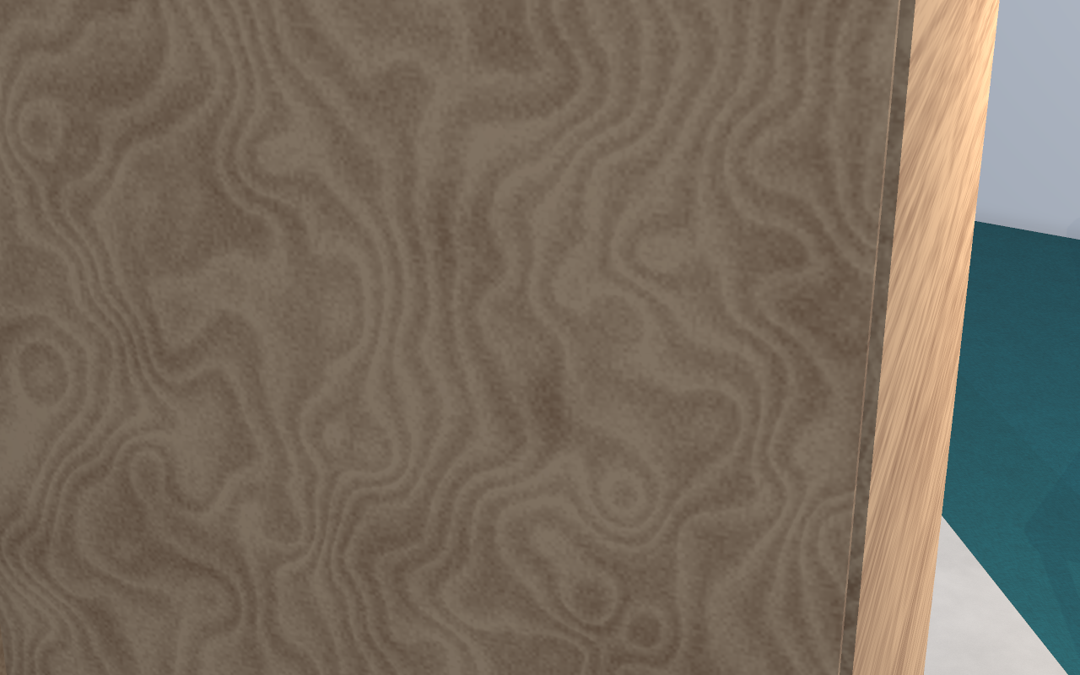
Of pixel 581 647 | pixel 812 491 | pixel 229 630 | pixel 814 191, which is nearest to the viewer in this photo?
pixel 814 191

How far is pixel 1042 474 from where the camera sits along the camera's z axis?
2.92 metres

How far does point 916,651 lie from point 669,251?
456 mm

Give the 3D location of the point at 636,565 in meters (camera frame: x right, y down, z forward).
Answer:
(0.027, 0.064, 0.478)

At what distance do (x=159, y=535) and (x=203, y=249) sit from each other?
9.8 cm

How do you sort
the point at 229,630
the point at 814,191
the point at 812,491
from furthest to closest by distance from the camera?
1. the point at 229,630
2. the point at 812,491
3. the point at 814,191

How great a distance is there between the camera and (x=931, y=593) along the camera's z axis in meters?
0.91

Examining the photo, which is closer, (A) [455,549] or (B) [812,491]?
(B) [812,491]

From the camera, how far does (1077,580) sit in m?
2.59

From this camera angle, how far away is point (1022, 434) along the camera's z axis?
3063 millimetres

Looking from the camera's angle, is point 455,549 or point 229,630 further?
point 229,630

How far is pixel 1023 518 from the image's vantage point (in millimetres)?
2772

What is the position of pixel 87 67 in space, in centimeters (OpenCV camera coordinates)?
(-12.5, -7.5, 47.4)

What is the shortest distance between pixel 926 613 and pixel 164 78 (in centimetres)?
55.4

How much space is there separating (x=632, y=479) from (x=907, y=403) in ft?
0.41

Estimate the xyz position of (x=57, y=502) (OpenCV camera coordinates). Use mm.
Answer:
(-151, 51, 534)

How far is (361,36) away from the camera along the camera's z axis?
446mm

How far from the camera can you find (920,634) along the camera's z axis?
855 mm

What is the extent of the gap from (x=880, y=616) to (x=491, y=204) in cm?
20.4

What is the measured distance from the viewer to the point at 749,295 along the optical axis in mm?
439

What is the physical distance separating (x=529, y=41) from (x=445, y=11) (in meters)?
0.02

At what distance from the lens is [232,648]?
0.53 meters

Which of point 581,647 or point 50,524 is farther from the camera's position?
point 50,524
